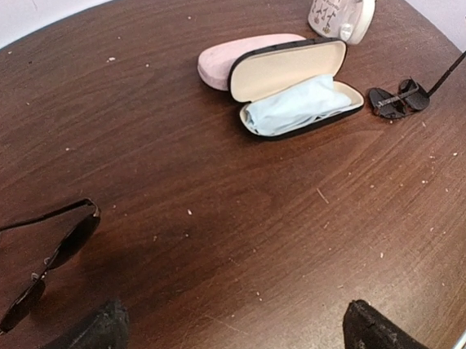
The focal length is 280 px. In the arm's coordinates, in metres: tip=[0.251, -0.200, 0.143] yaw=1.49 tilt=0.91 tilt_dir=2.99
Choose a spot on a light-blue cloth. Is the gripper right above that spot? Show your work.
Light-blue cloth: pixel (312, 99)
Spot straight below the gripper: (220, 313)
Gap right in the image: about 0.098 m
Gap up in the image: about 0.222 m
Image right, in the arm's axes = (cos(yaw), sin(yaw)) = (cos(1.49), sin(1.49)) = (0.081, 0.997)
Image up, in the arm's axes = (-sin(yaw), cos(yaw)) = (-0.997, 0.081)
Move = gap right * image right + gap up * image up = 0.098 * (0.081, 0.997) + 0.222 * (-0.997, 0.081) = (-0.213, 0.116) m
New position = tip + move = (0.251, -0.200) + (-0.213, 0.116) = (0.038, -0.084) m
Distance to move = sqrt((-0.213)^2 + 0.116^2) = 0.243 m
Lined up (within 0.02 m)? 0.243 >= 0.02, so no
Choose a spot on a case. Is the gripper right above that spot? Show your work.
Case: pixel (264, 71)
Spot straight below the gripper: (220, 313)
Gap right in the image: about 0.036 m
Gap up in the image: about 0.224 m
Image right, in the arm's axes = (cos(yaw), sin(yaw)) = (cos(1.49), sin(1.49)) = (0.081, 0.997)
Image up, in the arm's axes = (-sin(yaw), cos(yaw)) = (-0.997, 0.081)
Move = gap right * image right + gap up * image up = 0.036 * (0.081, 0.997) + 0.224 * (-0.997, 0.081) = (-0.220, 0.054) m
New position = tip + move = (0.251, -0.200) + (-0.220, 0.054) = (0.031, -0.146) m
Distance to move = sqrt((-0.220)^2 + 0.054^2) = 0.227 m
Lined up (within 0.02 m)? 0.227 >= 0.02, so no
